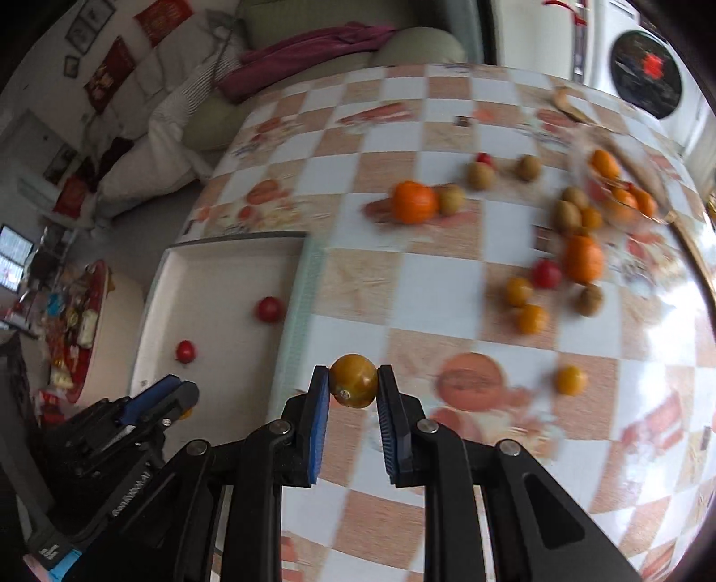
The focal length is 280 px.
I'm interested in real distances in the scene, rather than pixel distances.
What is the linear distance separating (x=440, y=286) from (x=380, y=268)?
52mm

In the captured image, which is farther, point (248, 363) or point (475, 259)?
point (248, 363)

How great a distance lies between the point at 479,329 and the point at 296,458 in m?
0.161

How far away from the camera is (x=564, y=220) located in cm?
16.8

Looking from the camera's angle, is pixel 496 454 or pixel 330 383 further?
pixel 330 383

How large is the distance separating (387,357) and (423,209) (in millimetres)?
119

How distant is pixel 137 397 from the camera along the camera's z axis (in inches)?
5.77

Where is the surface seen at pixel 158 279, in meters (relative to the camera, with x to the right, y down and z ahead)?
(-0.230, -0.031, 0.270)

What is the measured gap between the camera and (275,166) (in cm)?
31.7

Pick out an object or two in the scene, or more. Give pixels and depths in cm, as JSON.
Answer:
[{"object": "darker yellow tomato", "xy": [354, 381], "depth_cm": 10.8}]

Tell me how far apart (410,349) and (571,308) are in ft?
0.441

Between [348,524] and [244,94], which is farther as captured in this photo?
[244,94]

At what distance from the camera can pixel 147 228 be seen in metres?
1.487

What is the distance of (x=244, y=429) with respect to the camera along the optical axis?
0.207m

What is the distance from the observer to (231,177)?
34.6 centimetres

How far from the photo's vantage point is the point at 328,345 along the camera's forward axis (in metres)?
0.216

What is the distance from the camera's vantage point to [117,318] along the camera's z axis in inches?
35.41

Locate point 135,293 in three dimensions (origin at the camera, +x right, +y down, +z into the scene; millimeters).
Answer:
(-1077, -62, 1069)
